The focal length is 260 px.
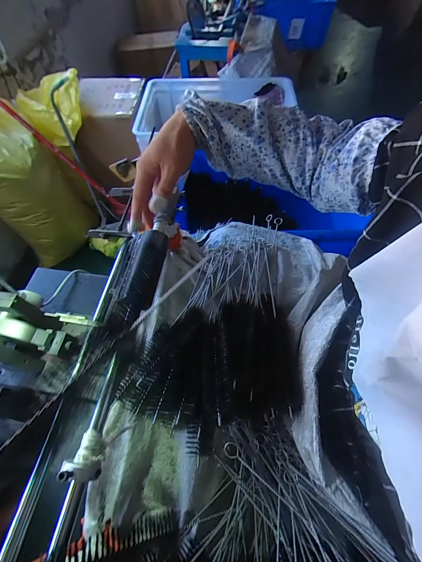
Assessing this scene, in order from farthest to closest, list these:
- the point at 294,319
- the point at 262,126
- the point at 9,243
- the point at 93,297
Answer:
the point at 9,243, the point at 93,297, the point at 294,319, the point at 262,126

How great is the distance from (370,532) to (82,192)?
4.932 feet

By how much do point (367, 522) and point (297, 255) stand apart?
418 millimetres

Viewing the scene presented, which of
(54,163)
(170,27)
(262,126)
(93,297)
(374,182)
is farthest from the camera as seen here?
(170,27)

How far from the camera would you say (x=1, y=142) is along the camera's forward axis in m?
0.954

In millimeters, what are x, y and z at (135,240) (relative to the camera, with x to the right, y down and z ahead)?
(-120, -65, 414)

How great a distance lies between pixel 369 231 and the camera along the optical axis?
0.764 ft

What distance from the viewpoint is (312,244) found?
532 millimetres

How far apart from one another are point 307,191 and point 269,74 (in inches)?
42.74

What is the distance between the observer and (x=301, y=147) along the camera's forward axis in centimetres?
30.6

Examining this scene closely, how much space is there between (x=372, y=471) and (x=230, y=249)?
0.396 metres

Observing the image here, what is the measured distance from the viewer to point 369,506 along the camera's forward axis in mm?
262

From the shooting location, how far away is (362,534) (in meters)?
0.255

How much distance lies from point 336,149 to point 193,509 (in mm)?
469

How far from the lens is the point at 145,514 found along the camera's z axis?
348 millimetres

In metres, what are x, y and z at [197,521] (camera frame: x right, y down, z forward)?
(-0.016, 0.286, 0.306)

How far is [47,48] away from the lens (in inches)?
51.92

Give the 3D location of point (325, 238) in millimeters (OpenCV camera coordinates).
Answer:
(309, -115, 698)

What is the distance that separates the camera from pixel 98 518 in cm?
32.4

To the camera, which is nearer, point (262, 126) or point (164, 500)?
point (262, 126)

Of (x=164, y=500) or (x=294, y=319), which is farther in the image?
(x=294, y=319)

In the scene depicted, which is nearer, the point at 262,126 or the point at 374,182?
the point at 374,182

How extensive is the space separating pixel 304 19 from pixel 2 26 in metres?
1.775
